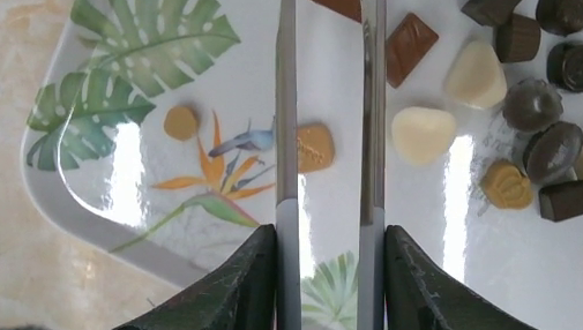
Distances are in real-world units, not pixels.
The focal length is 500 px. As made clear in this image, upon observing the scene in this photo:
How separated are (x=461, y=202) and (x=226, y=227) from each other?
137mm

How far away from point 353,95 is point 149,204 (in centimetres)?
13.5

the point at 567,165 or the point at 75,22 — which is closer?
the point at 567,165

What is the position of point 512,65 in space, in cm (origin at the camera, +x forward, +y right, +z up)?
(25.3, 11.7, 5.3)

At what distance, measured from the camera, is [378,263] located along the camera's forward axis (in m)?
0.130

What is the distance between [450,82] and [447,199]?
66 millimetres

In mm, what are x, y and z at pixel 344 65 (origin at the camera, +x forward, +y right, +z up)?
(270, 29, 54)

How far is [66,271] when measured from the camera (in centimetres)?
32.1

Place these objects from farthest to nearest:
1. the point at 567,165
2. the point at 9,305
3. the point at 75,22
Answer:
the point at 9,305
the point at 75,22
the point at 567,165

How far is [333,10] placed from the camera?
10.46 inches

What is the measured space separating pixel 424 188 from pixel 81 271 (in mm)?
214

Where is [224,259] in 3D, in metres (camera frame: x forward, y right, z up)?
(0.303, -0.039, -0.056)

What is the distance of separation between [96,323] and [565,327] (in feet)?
0.953

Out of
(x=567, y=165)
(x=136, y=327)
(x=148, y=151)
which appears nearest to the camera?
(x=136, y=327)

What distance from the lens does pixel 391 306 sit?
11.7cm

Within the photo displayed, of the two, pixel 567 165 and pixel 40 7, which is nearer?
pixel 567 165

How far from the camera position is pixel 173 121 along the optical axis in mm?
281

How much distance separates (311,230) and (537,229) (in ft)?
0.432

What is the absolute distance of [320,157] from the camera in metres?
0.274

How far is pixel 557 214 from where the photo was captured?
0.249 meters

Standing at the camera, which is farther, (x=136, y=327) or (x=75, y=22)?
(x=75, y=22)

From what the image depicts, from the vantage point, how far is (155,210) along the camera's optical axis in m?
0.302

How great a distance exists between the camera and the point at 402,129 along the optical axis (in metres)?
0.255
